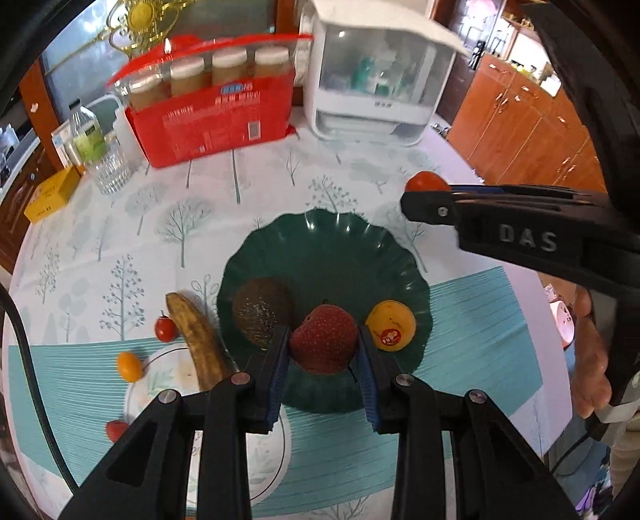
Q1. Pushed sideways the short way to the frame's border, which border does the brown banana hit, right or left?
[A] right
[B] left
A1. [B]

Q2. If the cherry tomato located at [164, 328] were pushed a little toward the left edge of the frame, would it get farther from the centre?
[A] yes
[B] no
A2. [A]

